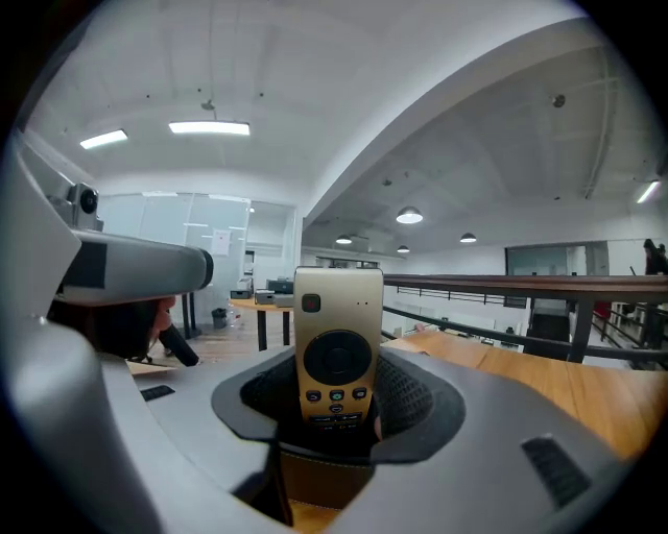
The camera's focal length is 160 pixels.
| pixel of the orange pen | not in this picture |
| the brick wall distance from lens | not in view |
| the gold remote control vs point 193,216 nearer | the gold remote control |
